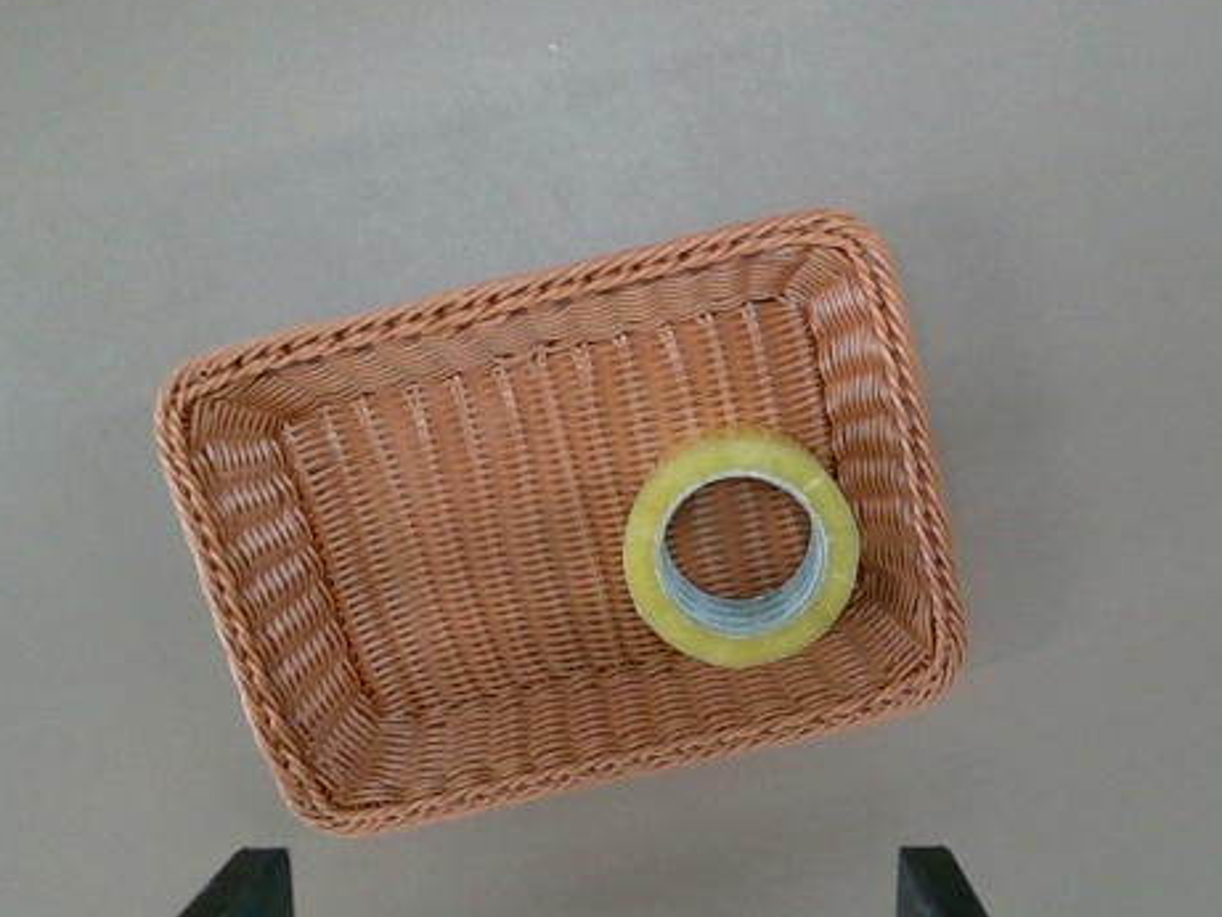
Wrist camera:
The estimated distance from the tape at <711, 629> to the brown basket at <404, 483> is 17.6 centimeters.
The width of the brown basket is 24.6 centimeters.
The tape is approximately 11.3 centimeters in width.
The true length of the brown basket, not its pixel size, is 34.8 centimeters.
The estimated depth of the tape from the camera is 50.8 centimeters.
